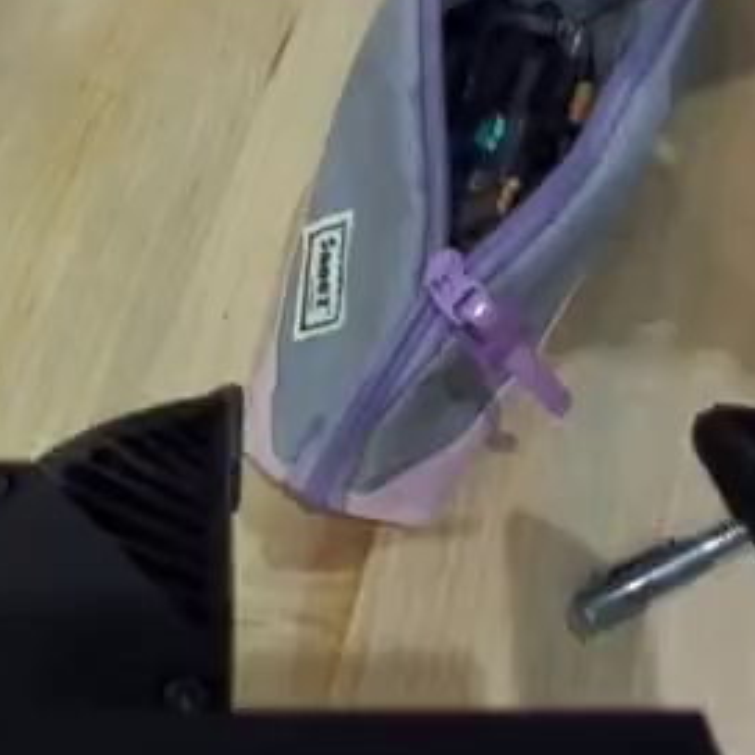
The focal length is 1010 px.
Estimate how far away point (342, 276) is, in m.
0.311
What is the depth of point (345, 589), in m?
0.338
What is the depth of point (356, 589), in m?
0.338
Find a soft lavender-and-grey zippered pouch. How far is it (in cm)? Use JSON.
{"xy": [414, 320], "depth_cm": 27.8}
